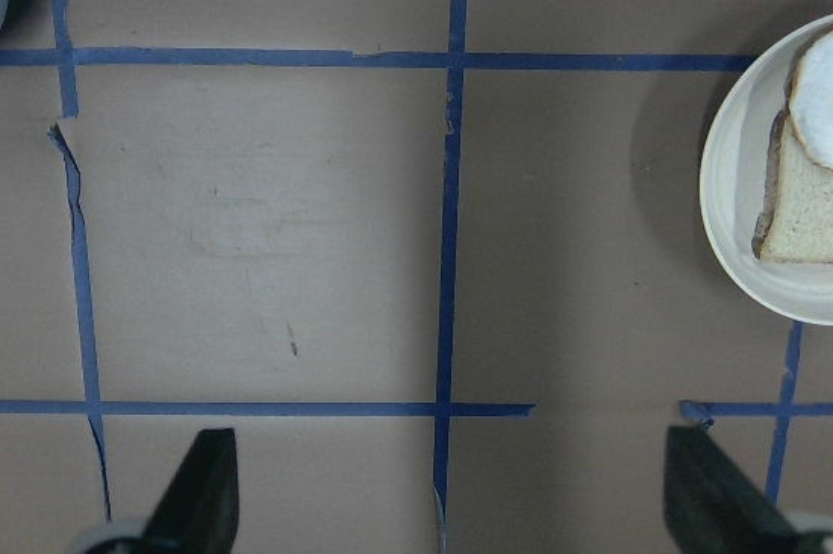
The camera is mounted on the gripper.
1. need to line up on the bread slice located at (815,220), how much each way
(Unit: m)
0.253 right and 0.009 up
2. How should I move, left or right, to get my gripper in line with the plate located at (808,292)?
right
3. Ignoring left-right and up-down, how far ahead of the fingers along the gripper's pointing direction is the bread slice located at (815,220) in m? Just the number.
0.287
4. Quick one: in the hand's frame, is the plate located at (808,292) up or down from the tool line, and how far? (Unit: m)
0.042 down
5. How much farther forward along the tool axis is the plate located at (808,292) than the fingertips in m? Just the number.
0.300
